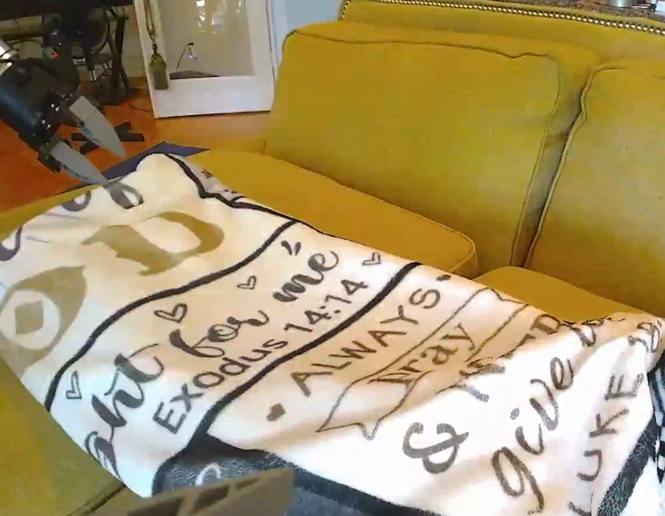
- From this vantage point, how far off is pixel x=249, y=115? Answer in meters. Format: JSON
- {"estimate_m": 3.99}
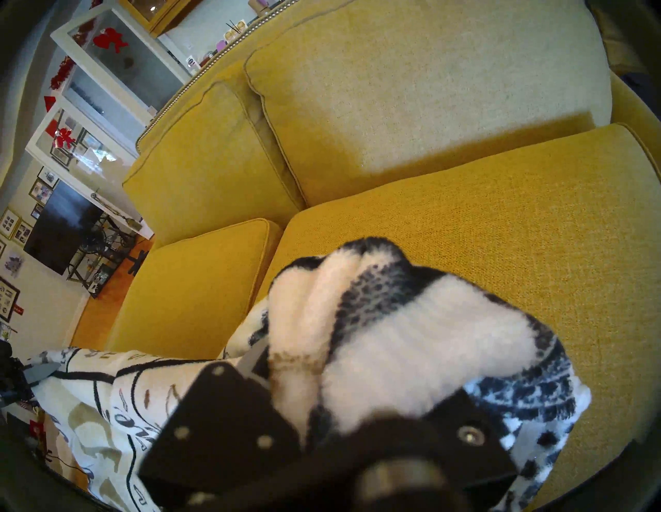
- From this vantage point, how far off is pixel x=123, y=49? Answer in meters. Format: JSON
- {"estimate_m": 1.42}
